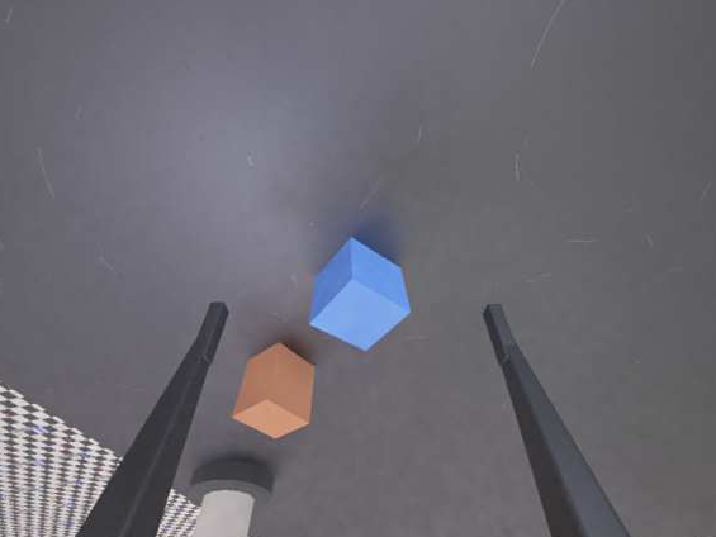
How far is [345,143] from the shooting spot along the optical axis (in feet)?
0.467

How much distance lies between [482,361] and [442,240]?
0.122m

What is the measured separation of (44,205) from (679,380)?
46.2cm

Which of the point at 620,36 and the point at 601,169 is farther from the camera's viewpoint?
the point at 601,169

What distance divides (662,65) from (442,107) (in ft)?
0.295

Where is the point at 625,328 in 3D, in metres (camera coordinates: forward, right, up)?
(0.226, 0.192, -0.043)

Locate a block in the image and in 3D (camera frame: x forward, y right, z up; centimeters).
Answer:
(275,391), at (19.8, -5.1, -7.7)

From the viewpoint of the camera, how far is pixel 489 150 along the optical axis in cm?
14.6

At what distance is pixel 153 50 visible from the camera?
0.119 m

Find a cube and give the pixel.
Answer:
(359, 296)

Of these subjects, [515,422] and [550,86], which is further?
[515,422]

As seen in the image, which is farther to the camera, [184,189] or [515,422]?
[515,422]

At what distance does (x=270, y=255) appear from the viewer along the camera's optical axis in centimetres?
17.8

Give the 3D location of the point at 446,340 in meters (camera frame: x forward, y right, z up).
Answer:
(0.227, 0.064, -0.051)

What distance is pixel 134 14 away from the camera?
0.112 meters

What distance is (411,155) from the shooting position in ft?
0.480

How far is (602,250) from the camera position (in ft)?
0.601

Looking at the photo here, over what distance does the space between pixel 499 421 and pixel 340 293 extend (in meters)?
0.248

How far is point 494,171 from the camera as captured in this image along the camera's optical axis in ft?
0.500
